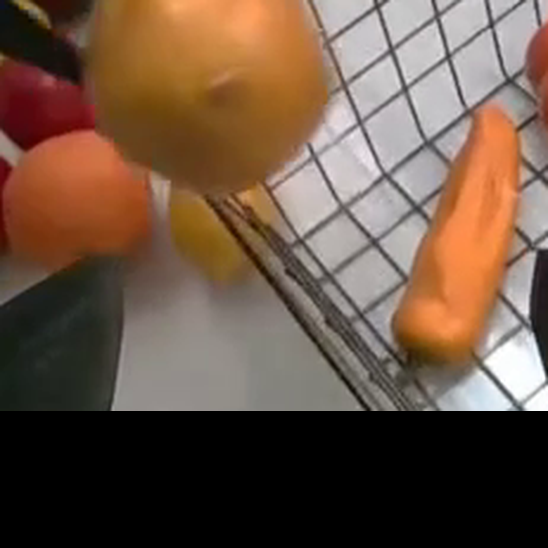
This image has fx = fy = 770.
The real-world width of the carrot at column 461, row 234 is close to 3.6cm.
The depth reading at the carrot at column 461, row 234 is 33.9cm.
